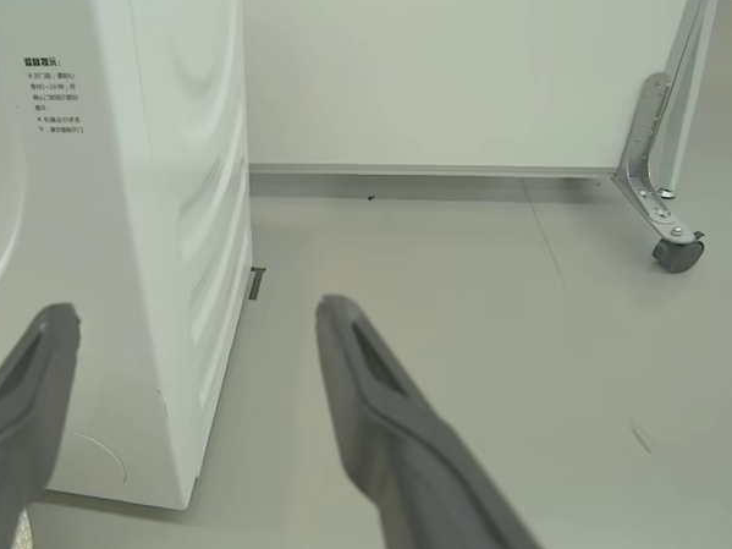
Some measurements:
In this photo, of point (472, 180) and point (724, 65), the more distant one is point (724, 65).
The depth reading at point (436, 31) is ninety-six centimetres.
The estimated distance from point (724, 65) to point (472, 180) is ninety-seven centimetres.
